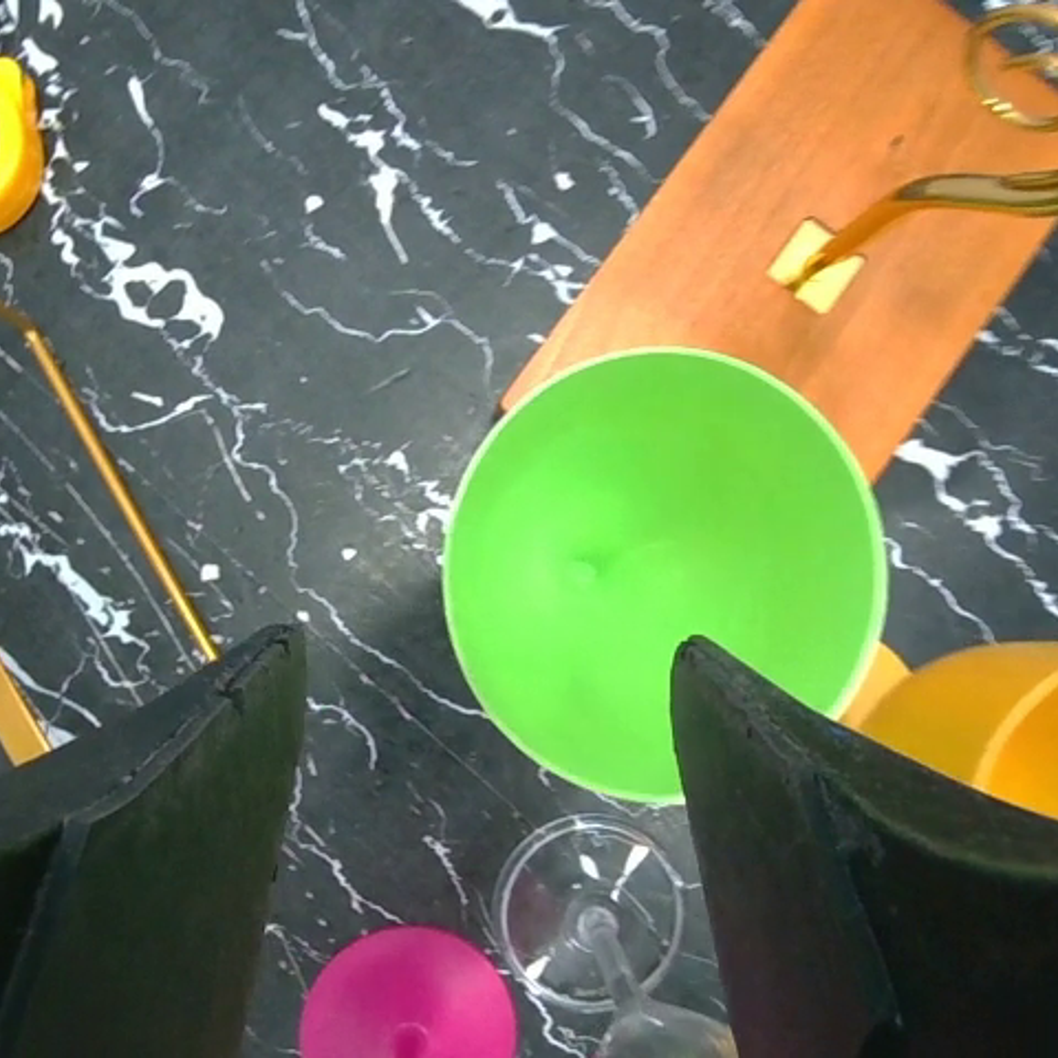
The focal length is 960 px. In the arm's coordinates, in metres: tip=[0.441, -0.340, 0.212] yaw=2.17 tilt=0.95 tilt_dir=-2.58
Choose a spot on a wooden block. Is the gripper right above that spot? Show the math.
Wooden block: pixel (849, 115)
Where the gripper would land: (475, 644)
Offset right in the picture ≈ 0.135 m
Offset up in the picture ≈ 0.179 m
Picture right, in the arm's axes = (cos(yaw), sin(yaw)) = (cos(2.17), sin(2.17)) = (-0.564, 0.826)
Picture up, in the arm's axes = (-sin(yaw), cos(yaw)) = (-0.826, -0.564)
Move = offset right × picture right + offset up × picture up = 0.135 × (-0.564, 0.826) + 0.179 × (-0.826, -0.564) = (-0.224, 0.011) m
New position = tip + move = (0.441, -0.340) + (-0.224, 0.011) = (0.217, -0.329) m
Distance to move = √((-0.224)² + 0.011²) = 0.224 m
Lined up (within 0.02 m)? 0.224 ≥ 0.02, so no
